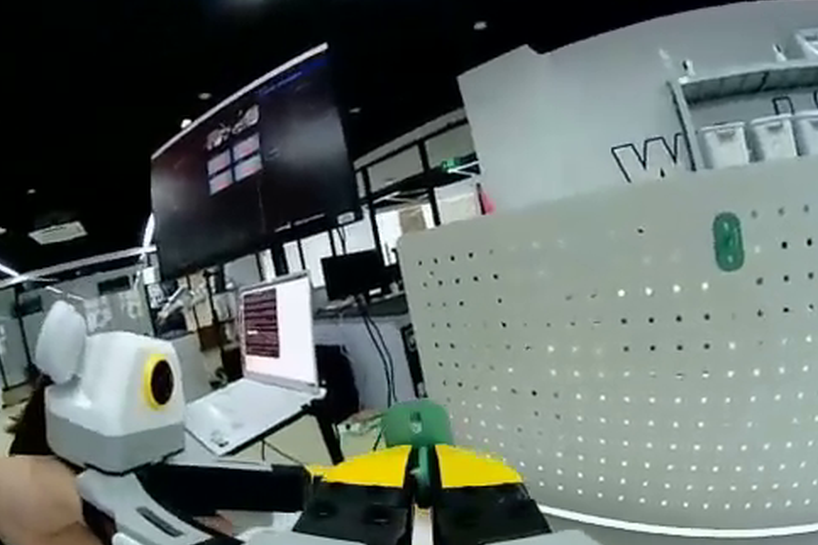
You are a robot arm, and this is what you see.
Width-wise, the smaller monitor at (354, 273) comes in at 34.1 centimetres.
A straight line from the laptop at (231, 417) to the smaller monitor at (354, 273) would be 225.5 centimetres long.
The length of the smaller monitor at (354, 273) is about 53.7 centimetres.
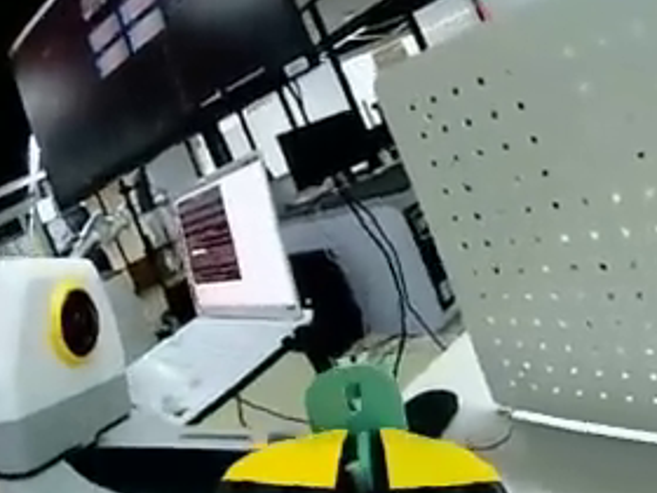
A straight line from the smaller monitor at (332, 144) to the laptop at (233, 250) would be 213.2 centimetres long.
